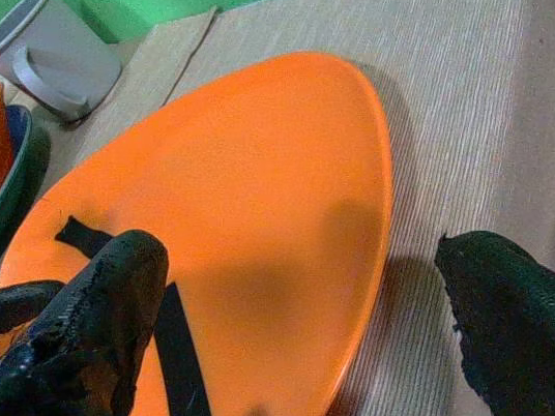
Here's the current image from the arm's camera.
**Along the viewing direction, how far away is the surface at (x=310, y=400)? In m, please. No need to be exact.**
0.12 m

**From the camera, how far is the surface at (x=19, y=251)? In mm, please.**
258 mm

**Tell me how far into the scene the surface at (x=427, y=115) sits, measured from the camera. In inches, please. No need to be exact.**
7 in

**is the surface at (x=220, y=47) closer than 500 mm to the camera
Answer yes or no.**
Yes

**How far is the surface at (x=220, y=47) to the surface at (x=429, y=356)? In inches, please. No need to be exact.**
10 in

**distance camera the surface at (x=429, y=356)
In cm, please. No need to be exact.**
12 cm

